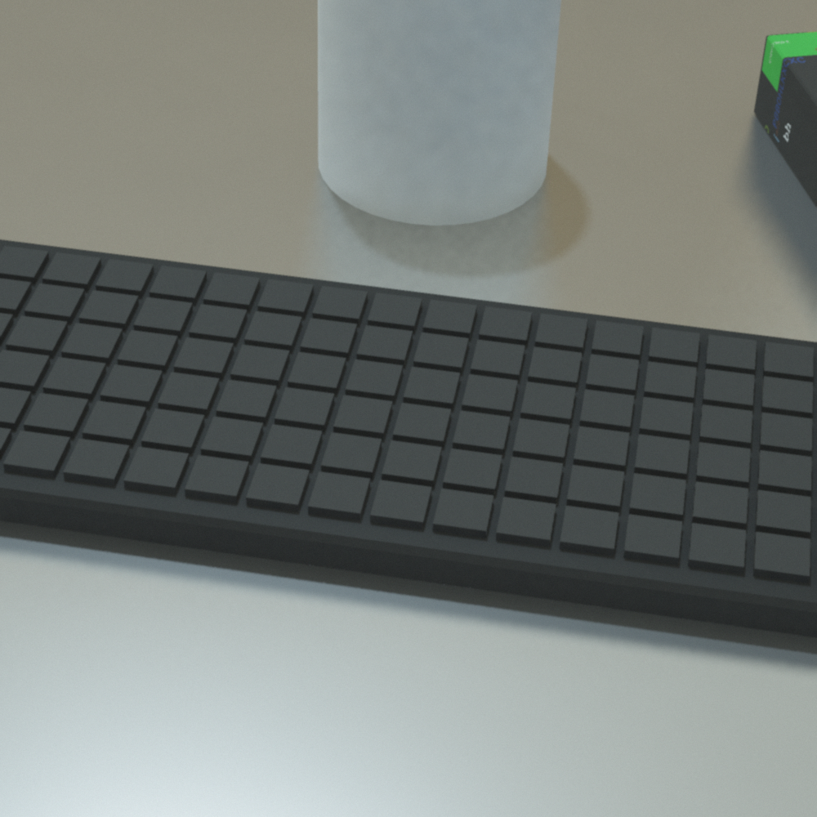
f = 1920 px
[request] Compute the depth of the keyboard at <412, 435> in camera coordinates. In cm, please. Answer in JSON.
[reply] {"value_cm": 60.1}
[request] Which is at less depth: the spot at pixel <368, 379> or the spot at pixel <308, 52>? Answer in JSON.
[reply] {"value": "spot at pixel <368, 379>"}
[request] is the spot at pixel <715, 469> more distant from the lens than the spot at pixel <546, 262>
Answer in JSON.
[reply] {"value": false}
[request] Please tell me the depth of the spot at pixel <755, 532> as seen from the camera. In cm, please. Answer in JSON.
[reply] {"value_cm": 57.5}
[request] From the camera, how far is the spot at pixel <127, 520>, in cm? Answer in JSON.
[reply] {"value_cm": 57.7}
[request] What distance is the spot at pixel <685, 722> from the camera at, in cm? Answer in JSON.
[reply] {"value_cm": 53.4}
